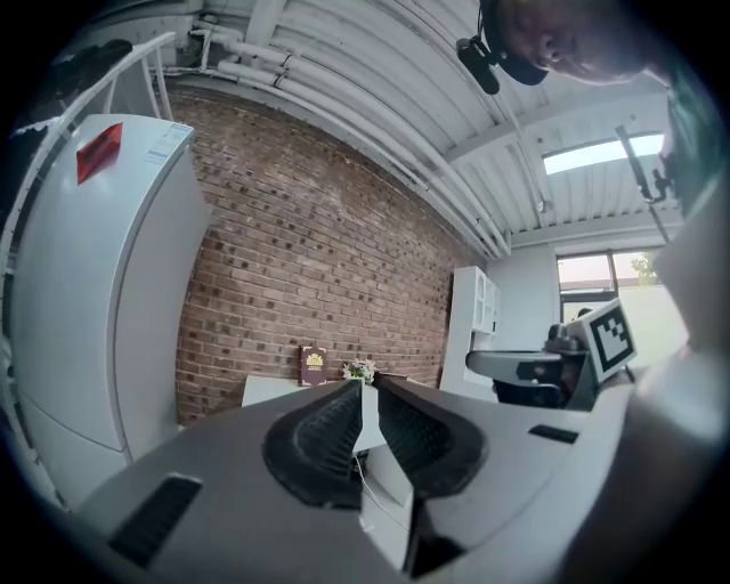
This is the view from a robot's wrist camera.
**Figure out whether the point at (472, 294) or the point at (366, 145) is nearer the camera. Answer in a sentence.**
Between the point at (472, 294) and the point at (366, 145), the nearer to the camera turns out to be the point at (366, 145).

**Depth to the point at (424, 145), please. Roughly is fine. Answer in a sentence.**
From the viewpoint of this photo, the point at (424, 145) is 4 ft away.

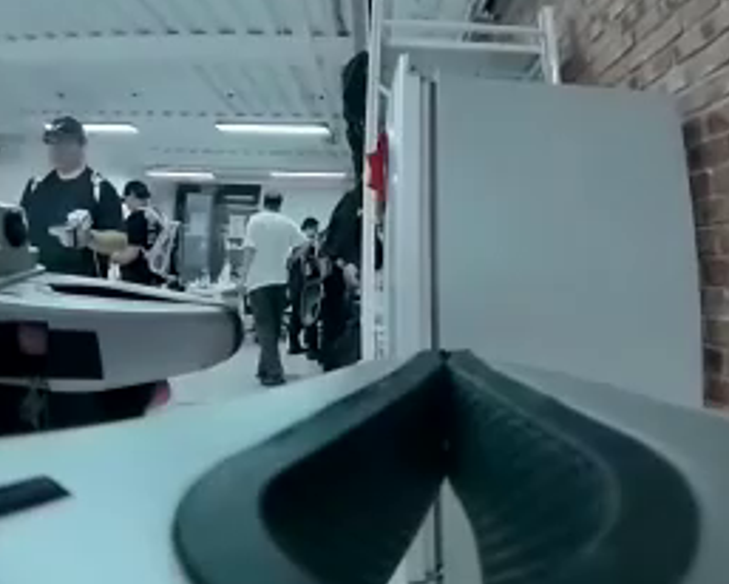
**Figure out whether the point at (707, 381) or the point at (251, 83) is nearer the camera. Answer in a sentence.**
Between the point at (707, 381) and the point at (251, 83), the nearer to the camera turns out to be the point at (707, 381).

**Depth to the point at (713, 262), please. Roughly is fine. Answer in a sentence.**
From the viewpoint of this photo, the point at (713, 262) is 2 ft away.

